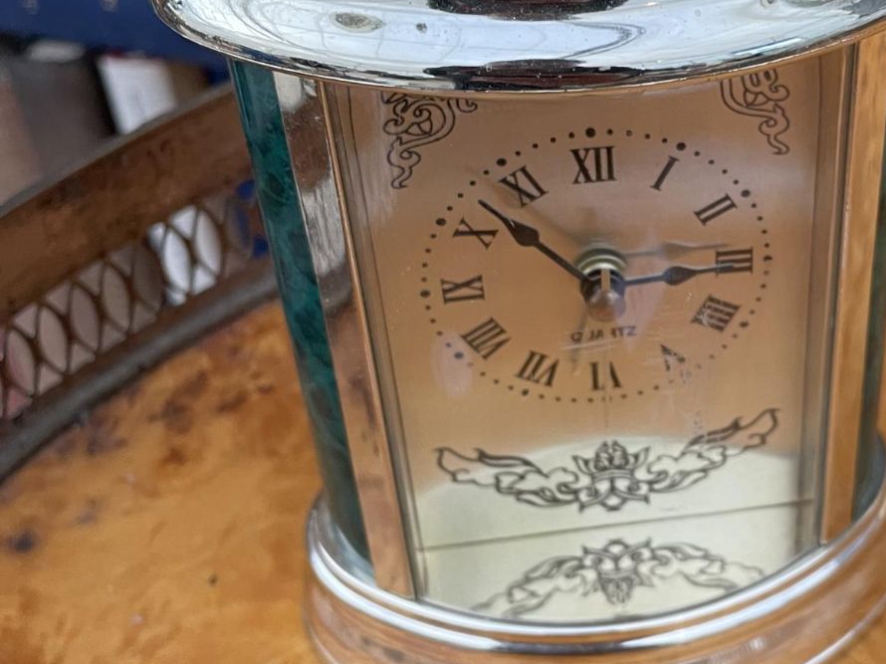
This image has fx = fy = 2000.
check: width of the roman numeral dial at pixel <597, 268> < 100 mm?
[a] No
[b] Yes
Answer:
[b]
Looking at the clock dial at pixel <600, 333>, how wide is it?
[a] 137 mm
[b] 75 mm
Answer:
[b]
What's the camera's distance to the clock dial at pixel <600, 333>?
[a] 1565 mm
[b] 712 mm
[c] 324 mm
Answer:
[c]
